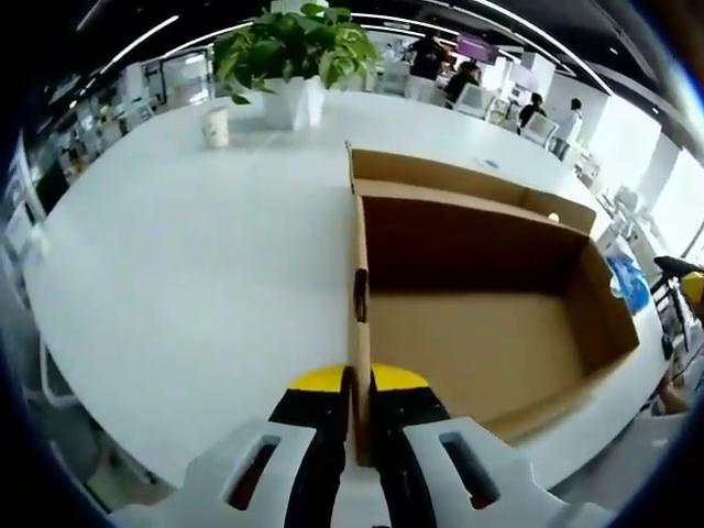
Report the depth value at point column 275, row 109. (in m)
0.404
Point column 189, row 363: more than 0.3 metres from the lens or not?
nope
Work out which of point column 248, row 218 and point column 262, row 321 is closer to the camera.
point column 262, row 321
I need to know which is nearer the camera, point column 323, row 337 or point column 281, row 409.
point column 281, row 409
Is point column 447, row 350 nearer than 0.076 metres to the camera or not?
nope
